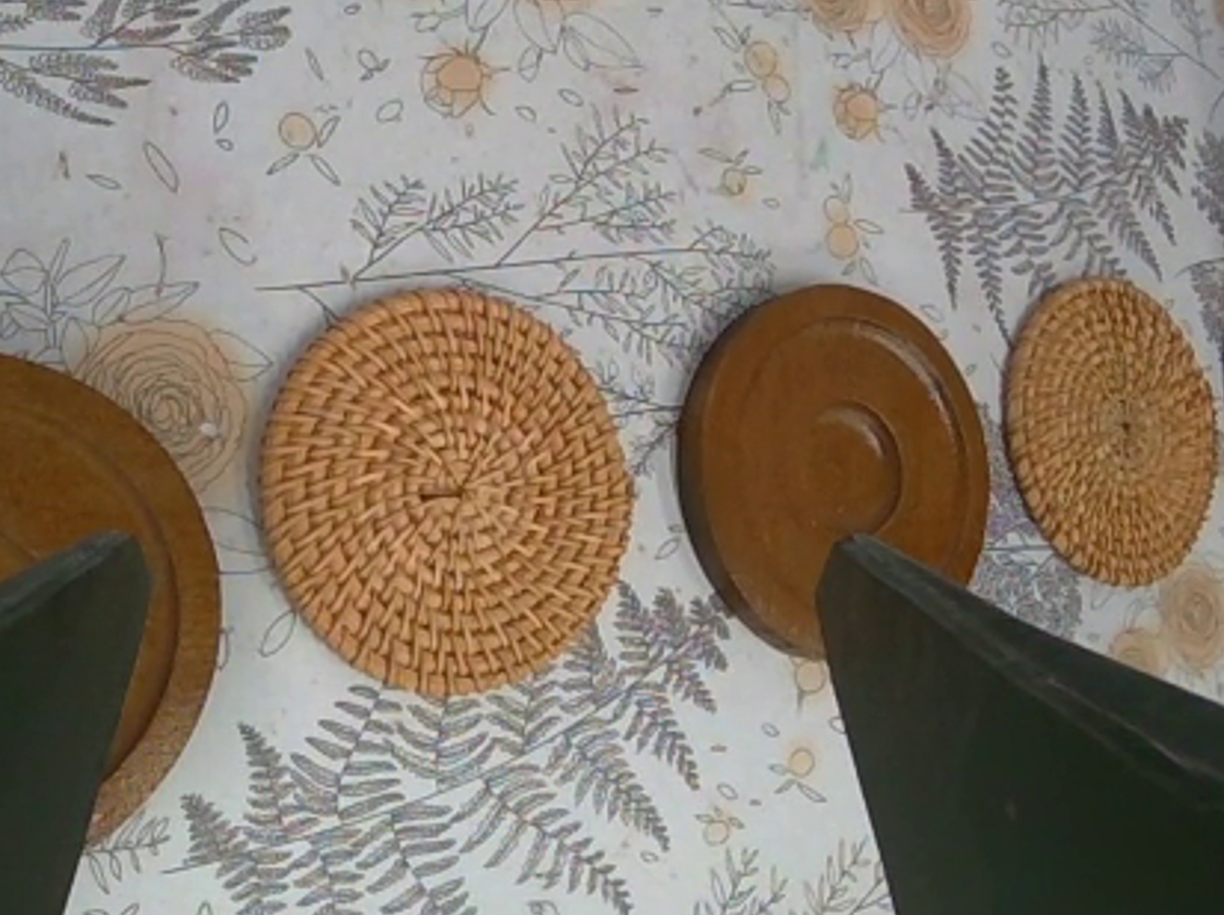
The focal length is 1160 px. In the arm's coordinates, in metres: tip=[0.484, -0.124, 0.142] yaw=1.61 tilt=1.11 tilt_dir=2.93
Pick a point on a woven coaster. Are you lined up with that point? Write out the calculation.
Woven coaster: at (446, 487)
Going straight down, the gripper lands at: (231, 585)
Offset right in the picture ≈ 0.050 m
Offset up in the picture ≈ 0.024 m
Picture right, in the arm's axes = (cos(yaw), sin(yaw)) = (cos(1.61), sin(1.61)) = (-0.039, 0.999)
Picture up, in the arm's axes = (-sin(yaw), cos(yaw)) = (-0.999, -0.039)
Move = offset right × picture right + offset up × picture up = 0.050 × (-0.039, 0.999) + 0.024 × (-0.999, -0.039) = (-0.026, 0.049) m
Goal = tip + move = (0.484, -0.124) + (-0.026, 0.049) = (0.458, -0.075) m
Length of the move = √((-0.026)² + 0.049²) = 0.055 m
Lined up (within 0.02 m)? 0.055 ≥ 0.02, so no
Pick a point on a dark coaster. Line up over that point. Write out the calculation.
Dark coaster: at (834, 427)
Going straight down, the gripper lands at: (231, 585)
Offset right in the picture ≈ 0.172 m
Offset up in the picture ≈ 0.048 m
Picture right, in the arm's axes = (cos(yaw), sin(yaw)) = (cos(1.61), sin(1.61)) = (-0.039, 0.999)
Picture up, in the arm's axes = (-sin(yaw), cos(yaw)) = (-0.999, -0.039)
Move = offset right × picture right + offset up × picture up = 0.172 × (-0.039, 0.999) + 0.048 × (-0.999, -0.039) = (-0.055, 0.170) m
Goal = tip + move = (0.484, -0.124) + (-0.055, 0.170) = (0.429, 0.046) m
Length of the move = √((-0.055)² + 0.170²) = 0.179 m
Lined up before moving (within 0.02 m)? 0.179 ≥ 0.02, so no
